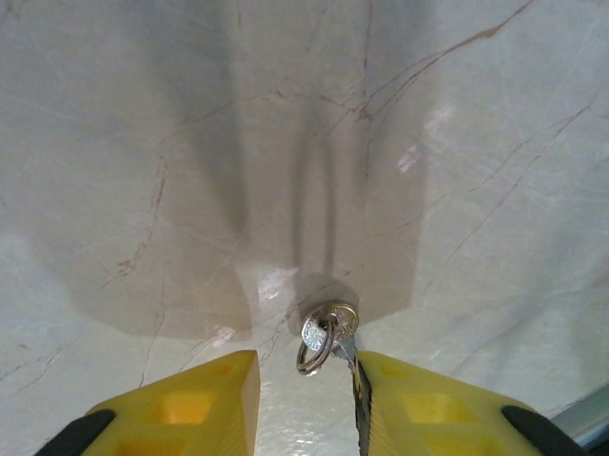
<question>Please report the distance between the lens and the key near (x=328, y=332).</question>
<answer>3.9 inches</answer>
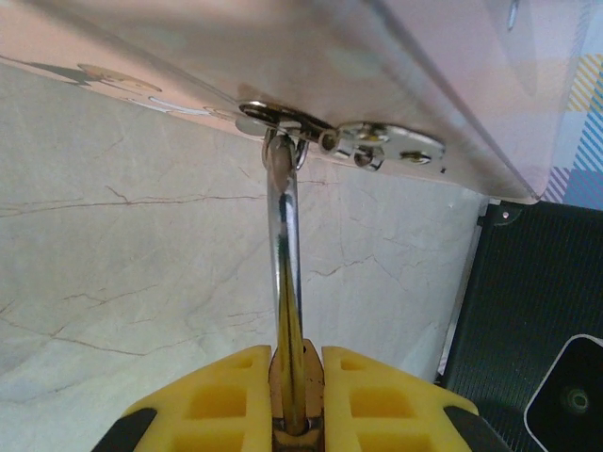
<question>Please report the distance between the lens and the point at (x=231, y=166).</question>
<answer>5.1 inches</answer>
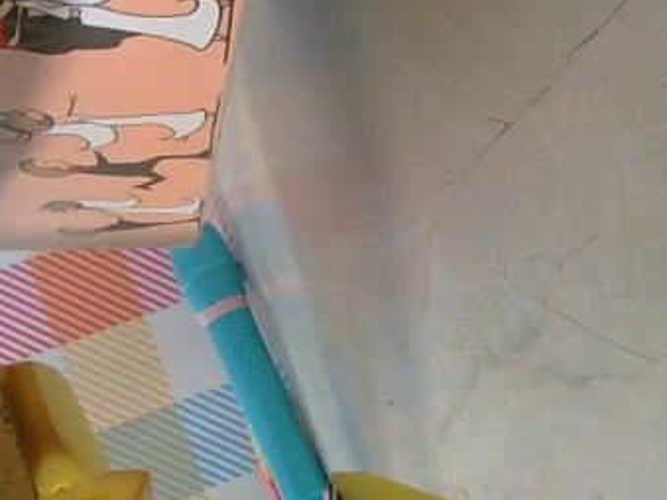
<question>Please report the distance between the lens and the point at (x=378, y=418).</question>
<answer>13.2 inches</answer>
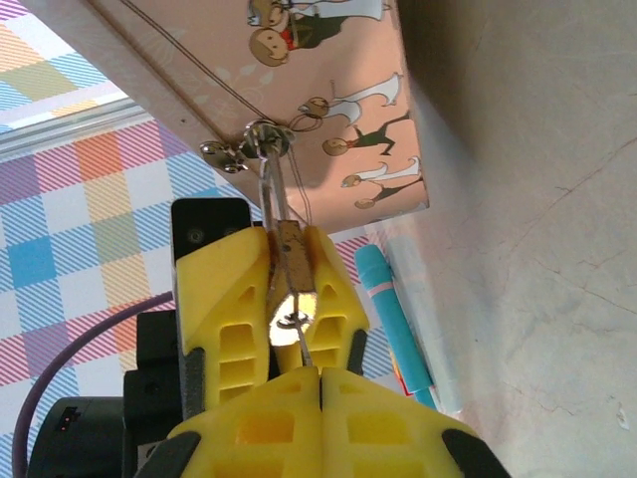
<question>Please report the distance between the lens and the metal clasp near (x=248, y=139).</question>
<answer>5.7 inches</answer>
